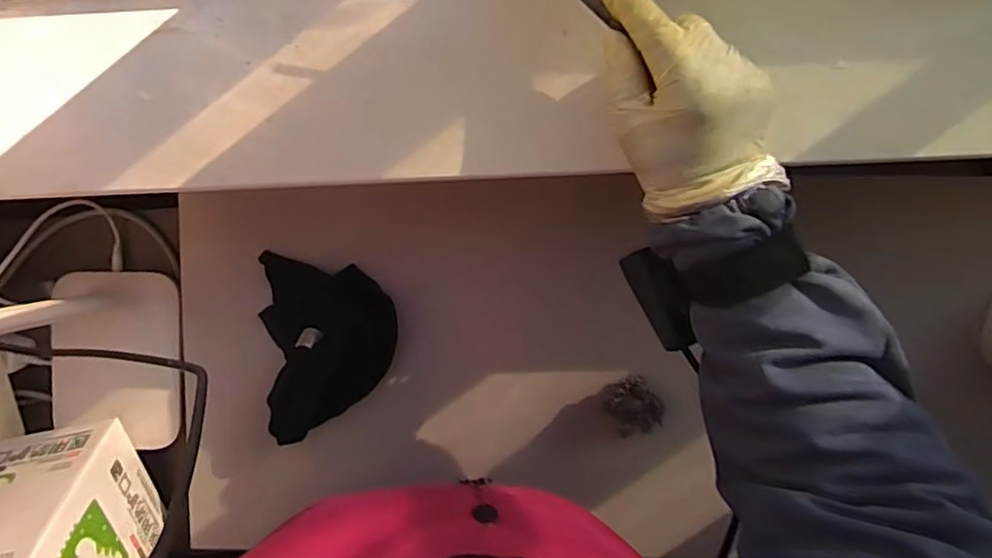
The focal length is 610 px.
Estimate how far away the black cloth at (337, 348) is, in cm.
52.7
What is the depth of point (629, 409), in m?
0.512
